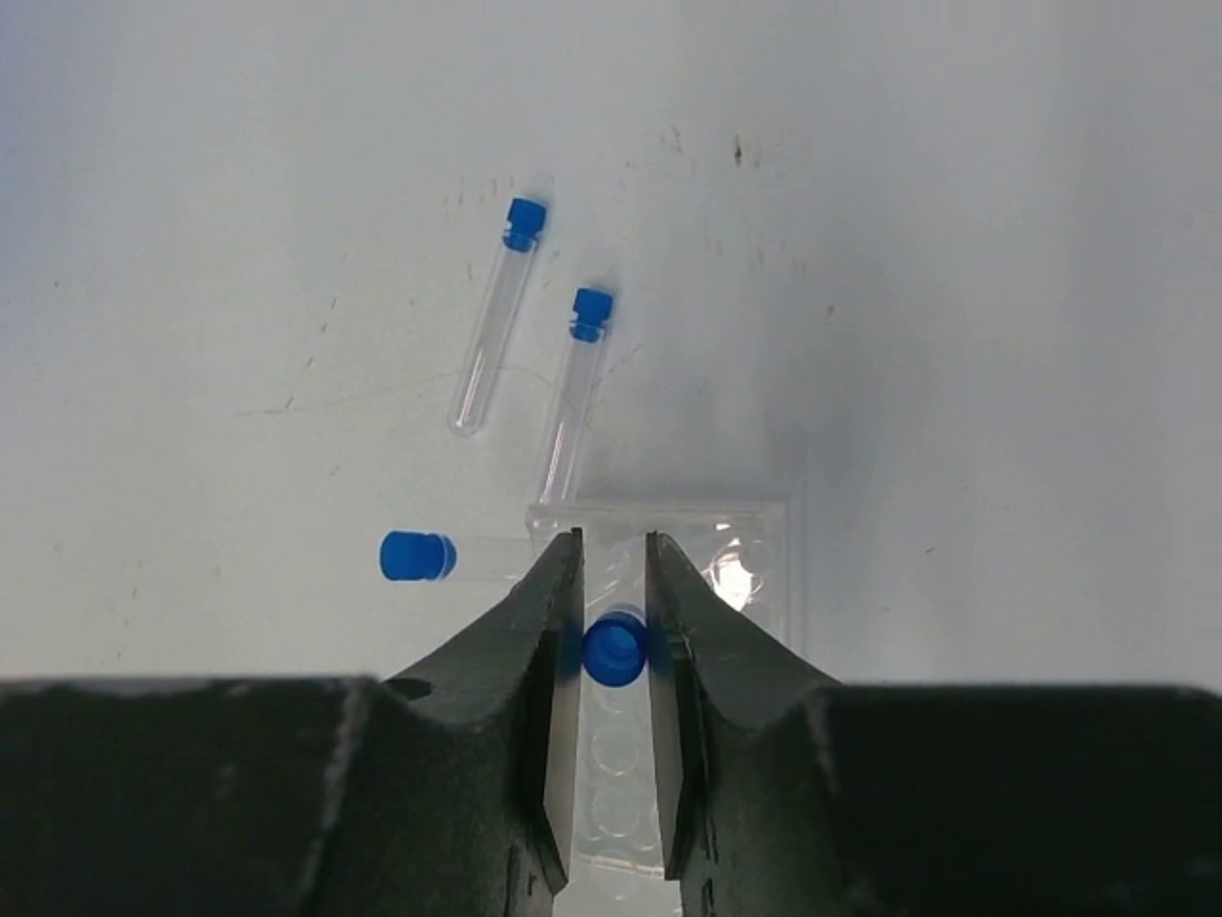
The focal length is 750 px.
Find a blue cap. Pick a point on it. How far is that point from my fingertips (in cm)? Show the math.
Where the fingertips would meet: pixel (613, 548), depth ≈ 14.9 cm
Blue cap: pixel (413, 554), depth ≈ 18.3 cm
Forward = object depth − fingertip depth = 18.3 − 14.9 = 3.4 cm
Right of the fingertips ≈ -4.9 cm
Down from the fingertips ≈ 0.6 cm
Distance = √(forward² + right² + down²) = √(3.4² + (-4.9)² + 0.6²) = 6.0 cm
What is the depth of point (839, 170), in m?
0.230
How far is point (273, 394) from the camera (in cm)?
31.3
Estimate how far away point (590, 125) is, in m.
0.260
